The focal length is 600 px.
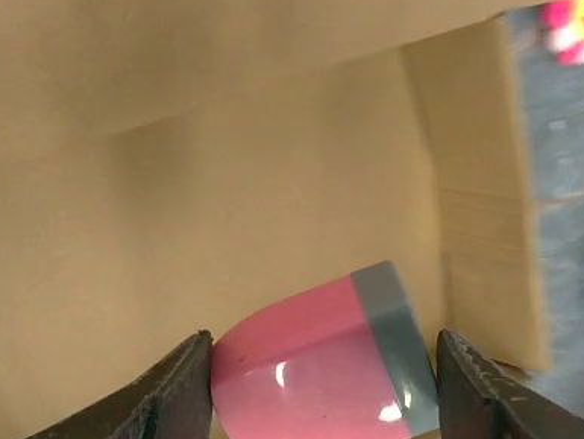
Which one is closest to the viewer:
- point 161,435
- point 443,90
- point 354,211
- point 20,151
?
point 161,435

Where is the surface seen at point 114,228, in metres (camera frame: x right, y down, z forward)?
(-0.072, 0.004, 0.249)

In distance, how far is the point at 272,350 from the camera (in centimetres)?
13.2

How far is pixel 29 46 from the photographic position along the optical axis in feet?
0.487

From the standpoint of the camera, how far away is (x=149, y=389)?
105 mm

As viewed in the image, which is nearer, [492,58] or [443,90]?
[492,58]

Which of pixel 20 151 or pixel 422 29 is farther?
pixel 422 29

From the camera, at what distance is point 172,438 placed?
0.326ft

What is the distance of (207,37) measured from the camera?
17.2cm

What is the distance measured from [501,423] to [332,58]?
14.8 cm

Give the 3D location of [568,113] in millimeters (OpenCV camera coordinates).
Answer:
(165, -63, 350)

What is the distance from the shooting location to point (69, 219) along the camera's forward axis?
0.790ft

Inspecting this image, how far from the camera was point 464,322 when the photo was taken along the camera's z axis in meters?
0.327

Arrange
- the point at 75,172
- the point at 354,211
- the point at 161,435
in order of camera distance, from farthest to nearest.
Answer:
the point at 354,211 > the point at 75,172 > the point at 161,435

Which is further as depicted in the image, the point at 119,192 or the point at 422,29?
the point at 119,192

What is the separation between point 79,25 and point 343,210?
169 mm

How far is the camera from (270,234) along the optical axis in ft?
0.919

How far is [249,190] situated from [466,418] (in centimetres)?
18.0

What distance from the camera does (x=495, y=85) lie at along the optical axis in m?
0.251

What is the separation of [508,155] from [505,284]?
6.9 centimetres

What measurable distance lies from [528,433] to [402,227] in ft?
0.781

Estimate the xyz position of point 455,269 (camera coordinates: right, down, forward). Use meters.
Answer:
(0.090, 0.027, 0.320)

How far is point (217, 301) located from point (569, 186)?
0.768 feet
